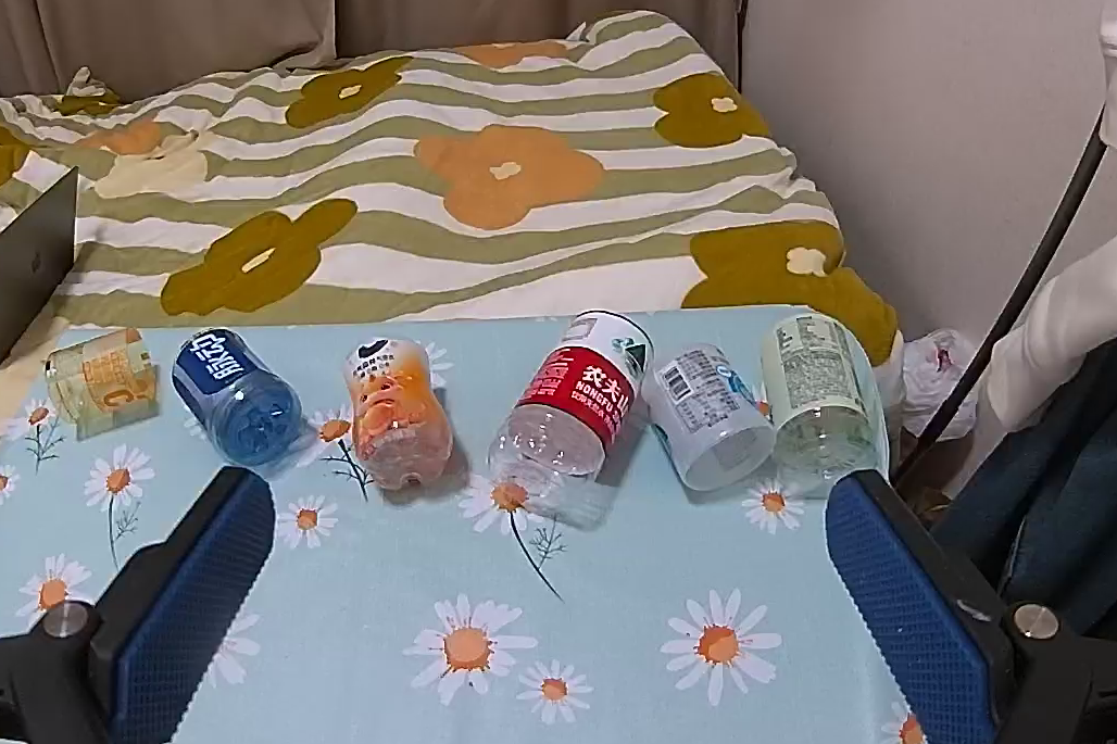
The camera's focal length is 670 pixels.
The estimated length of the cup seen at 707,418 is 9 cm.
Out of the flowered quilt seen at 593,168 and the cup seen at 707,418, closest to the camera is the cup.
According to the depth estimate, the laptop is 80 cm from the camera.
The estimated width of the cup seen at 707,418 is 6 cm.
